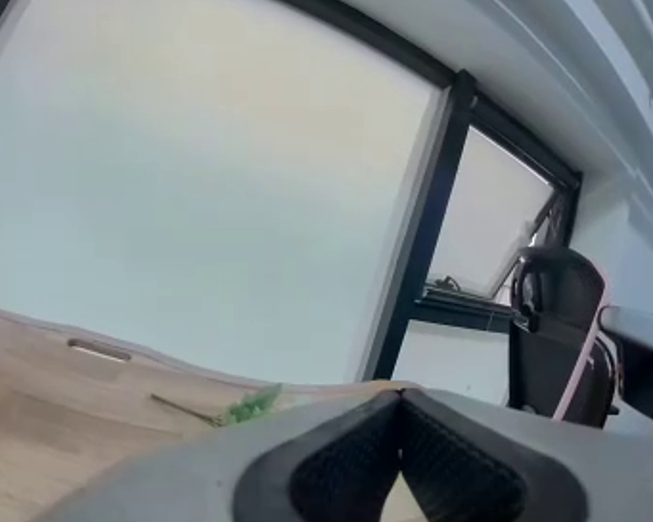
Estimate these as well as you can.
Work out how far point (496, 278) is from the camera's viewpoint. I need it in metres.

1.334 m

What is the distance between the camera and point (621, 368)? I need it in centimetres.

17.7 cm

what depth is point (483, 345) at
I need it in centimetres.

116.2 cm

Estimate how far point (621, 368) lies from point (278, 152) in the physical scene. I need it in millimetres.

915 mm

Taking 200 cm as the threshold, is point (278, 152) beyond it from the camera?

no

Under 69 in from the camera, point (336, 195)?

yes

